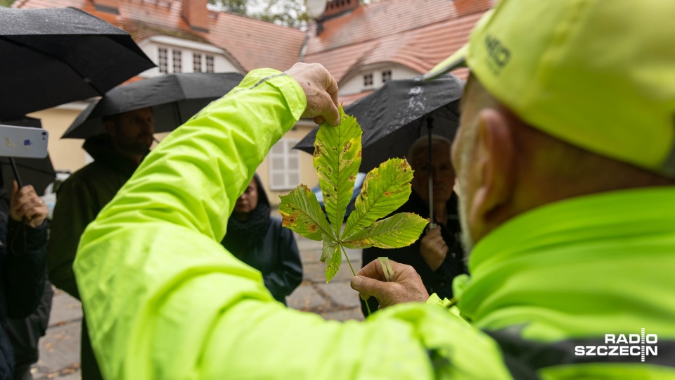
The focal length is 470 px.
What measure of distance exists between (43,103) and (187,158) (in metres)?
2.45

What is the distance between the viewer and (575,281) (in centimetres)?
49

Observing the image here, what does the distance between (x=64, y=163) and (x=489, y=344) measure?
12368 mm

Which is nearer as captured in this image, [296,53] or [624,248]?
[624,248]

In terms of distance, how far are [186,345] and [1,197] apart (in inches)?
94.8

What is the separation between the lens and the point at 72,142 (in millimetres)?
10984

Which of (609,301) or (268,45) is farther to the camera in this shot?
(268,45)

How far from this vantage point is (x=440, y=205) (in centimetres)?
245

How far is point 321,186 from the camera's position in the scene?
1.10 meters

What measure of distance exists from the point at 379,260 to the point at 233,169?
47cm

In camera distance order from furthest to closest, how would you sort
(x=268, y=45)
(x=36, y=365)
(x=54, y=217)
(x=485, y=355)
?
(x=268, y=45) > (x=36, y=365) > (x=54, y=217) > (x=485, y=355)

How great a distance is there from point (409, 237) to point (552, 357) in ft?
2.25

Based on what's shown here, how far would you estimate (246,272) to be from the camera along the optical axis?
63 centimetres

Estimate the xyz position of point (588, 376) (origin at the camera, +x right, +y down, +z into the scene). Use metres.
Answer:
(0.25, 0.19, 0.47)

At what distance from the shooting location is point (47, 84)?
2617 millimetres

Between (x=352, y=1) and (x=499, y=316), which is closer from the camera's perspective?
(x=499, y=316)

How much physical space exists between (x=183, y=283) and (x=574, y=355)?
444 millimetres

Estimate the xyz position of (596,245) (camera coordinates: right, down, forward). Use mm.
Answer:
(280, 60, 503)

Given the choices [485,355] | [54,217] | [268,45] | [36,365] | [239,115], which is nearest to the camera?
[485,355]

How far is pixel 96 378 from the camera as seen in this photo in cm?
219

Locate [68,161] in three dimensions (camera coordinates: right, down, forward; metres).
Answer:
(-6.33, -0.67, 10.97)

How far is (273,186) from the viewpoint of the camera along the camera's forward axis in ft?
46.5

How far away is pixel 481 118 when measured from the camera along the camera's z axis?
1.90 ft
